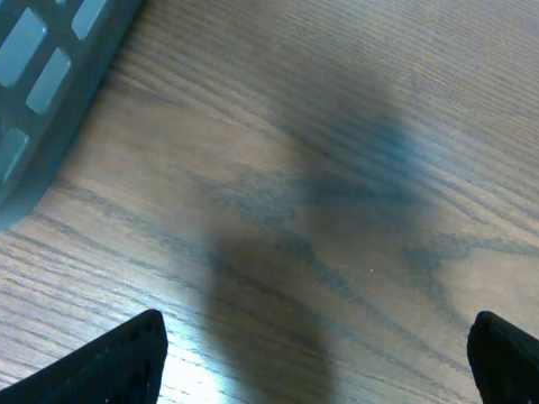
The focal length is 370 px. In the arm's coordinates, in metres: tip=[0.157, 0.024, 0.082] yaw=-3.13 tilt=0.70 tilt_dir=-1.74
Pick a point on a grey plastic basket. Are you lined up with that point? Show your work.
Grey plastic basket: pixel (34, 45)
Where the gripper would land if lowered vertically: (285, 310)
Gap right in the image ≈ -0.099 m
Gap up in the image ≈ 0.096 m
Image right, in the arm's axes = (cos(yaw), sin(yaw)) = (cos(-3.13), sin(-3.13)) = (-1.000, -0.012)
Image up, in the arm's axes = (-sin(yaw), cos(yaw)) = (0.012, -1.000)
Move = gap right * image right + gap up * image up = -0.099 * (-1.000, -0.012) + 0.096 * (0.012, -1.000) = (0.100, -0.095) m
Goal = tip + move = (0.157, 0.024) + (0.100, -0.095) = (0.257, -0.071) m
Length of the move = sqrt(0.100^2 + (-0.095)^2) = 0.138 m
Lined up (within 0.02 m)? 0.138 >= 0.02, so no
